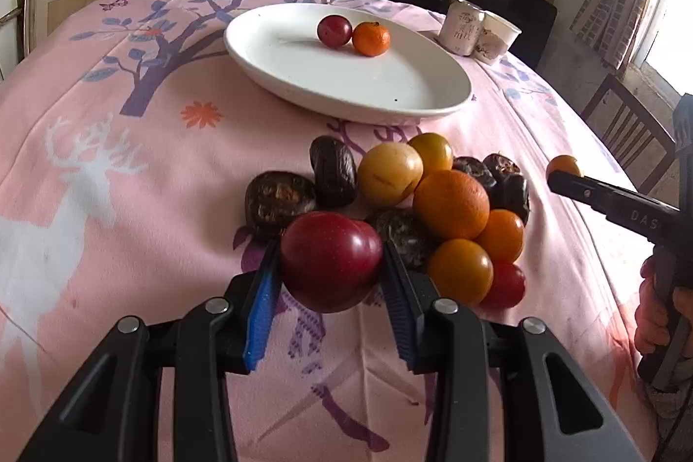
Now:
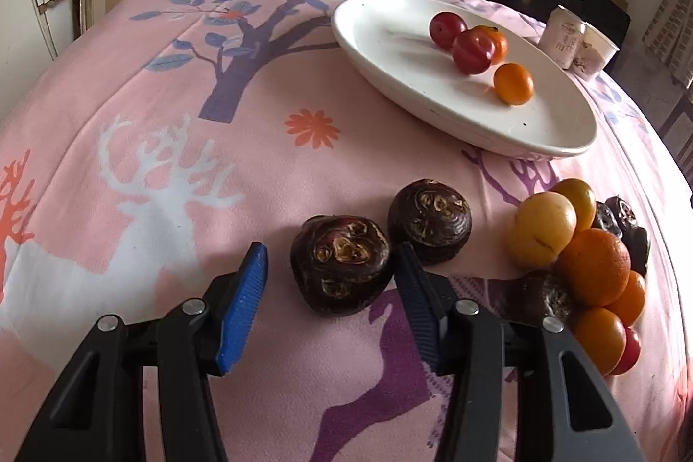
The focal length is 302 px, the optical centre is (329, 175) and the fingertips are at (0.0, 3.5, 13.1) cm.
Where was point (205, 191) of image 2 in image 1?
[121, 164]
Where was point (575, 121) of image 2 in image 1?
[445, 90]
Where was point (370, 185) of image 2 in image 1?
[241, 152]
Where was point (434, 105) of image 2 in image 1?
[300, 90]
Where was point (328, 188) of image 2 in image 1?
[208, 155]
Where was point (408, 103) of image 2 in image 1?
[280, 91]
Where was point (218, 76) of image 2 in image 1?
[135, 83]
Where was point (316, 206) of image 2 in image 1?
[197, 167]
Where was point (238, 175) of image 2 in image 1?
[144, 151]
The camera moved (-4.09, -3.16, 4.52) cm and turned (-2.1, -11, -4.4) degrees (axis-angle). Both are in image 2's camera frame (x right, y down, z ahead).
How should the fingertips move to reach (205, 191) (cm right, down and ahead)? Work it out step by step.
Same point in image 1: (121, 164)
Lens distortion: too large to triangulate
Depth ≈ 14.2 cm
Right of the camera ≈ -6.2 cm
Down from the camera ≈ 0.8 cm
From the fingertips = (right, down, depth) - fingertips = (-6.2, 0.8, 14.2) - (0.0, 3.5, 13.1) = (-6.2, -2.7, 1.1) cm
Between the fingers? no
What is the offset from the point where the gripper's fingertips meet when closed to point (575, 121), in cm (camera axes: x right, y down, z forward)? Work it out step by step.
Same point in image 1: (445, 90)
Lens distortion: too large to triangulate
Depth ≈ 20.2 cm
Right of the camera ≈ 22.3 cm
Down from the camera ≈ -4.9 cm
From the fingertips = (right, down, depth) - fingertips = (22.3, -4.9, 20.2) - (0.0, 3.5, 13.1) = (22.3, -8.4, 7.1) cm
Between the fingers? no
